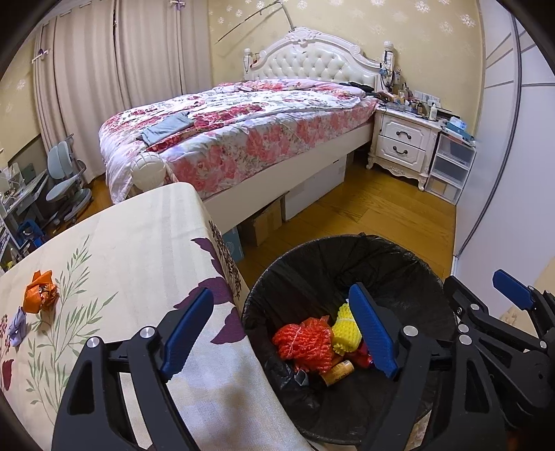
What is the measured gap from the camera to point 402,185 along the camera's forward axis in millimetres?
1474

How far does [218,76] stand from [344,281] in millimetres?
3392

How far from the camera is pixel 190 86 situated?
7.401 feet

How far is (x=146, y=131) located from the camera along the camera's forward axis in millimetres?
549

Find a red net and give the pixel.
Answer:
(305, 343)

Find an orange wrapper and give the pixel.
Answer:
(40, 291)

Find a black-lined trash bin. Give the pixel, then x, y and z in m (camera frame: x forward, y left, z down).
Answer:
(434,277), at (0.232, -0.214, 0.061)

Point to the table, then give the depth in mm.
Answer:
[139,249], 200 mm

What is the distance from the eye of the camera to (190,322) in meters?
0.081

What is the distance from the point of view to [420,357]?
0.174ft

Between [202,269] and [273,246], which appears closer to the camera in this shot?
[202,269]

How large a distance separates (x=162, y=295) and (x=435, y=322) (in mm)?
320

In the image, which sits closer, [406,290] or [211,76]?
[406,290]

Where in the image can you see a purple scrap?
(17, 324)

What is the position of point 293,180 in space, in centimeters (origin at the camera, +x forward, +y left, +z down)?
(98.1, -7.1, -24.5)

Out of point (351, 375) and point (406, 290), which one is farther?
point (406, 290)

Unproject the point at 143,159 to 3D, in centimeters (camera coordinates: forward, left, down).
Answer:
(39.9, 31.1, -17.0)

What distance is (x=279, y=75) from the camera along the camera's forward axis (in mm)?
1967

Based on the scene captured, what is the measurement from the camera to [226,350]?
0.131 meters

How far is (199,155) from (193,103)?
80.8 centimetres

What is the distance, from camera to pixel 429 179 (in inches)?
52.99

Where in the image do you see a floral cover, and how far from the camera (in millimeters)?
[242, 132], 629 millimeters

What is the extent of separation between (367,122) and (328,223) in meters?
0.864
